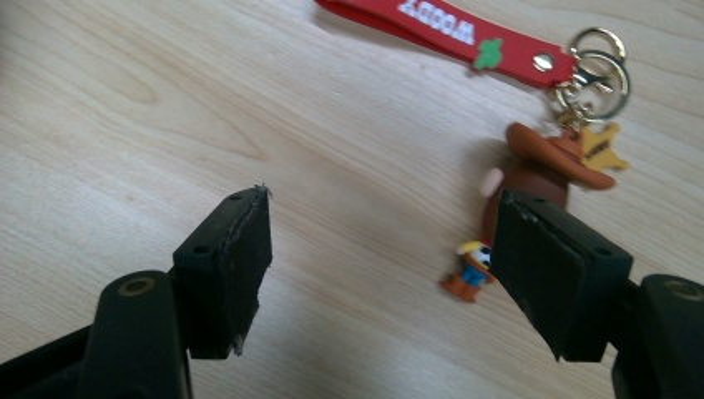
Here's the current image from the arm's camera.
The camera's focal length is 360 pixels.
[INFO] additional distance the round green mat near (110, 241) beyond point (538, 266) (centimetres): round green mat not found
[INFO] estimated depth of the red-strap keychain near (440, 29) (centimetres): 14.1
